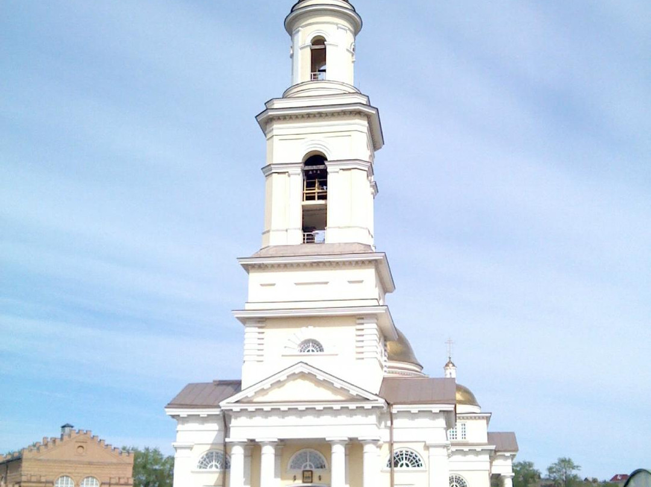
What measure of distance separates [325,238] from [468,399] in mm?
18208

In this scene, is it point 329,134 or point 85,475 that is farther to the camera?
point 85,475

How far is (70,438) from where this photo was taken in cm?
5438

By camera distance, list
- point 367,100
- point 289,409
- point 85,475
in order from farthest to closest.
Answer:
point 85,475
point 367,100
point 289,409

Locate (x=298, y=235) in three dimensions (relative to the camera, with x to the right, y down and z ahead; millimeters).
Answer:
(-889, -250, 28406)

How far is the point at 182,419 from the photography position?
90.6 feet

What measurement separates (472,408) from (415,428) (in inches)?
684

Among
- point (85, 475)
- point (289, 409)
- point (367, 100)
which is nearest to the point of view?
point (289, 409)

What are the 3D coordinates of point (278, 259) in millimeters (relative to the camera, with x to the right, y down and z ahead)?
(-1523, 514, 27594)

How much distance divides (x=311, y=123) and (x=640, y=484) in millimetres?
23684

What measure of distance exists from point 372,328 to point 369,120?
750 centimetres

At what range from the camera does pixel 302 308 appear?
88.9 ft

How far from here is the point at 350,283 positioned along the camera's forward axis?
27422mm

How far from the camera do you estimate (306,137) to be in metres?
29.4

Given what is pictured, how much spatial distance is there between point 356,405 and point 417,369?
15.9 meters

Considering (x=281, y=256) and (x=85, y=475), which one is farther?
(x=85, y=475)

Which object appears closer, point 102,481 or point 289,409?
point 289,409

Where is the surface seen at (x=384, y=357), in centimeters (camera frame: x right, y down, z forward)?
(218, 420, 3148)

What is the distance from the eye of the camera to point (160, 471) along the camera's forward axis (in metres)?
69.5

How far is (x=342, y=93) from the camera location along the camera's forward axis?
29.7m

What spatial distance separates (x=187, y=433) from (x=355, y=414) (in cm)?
595

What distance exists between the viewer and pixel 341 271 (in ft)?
90.4

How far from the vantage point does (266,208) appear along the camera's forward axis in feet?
95.2
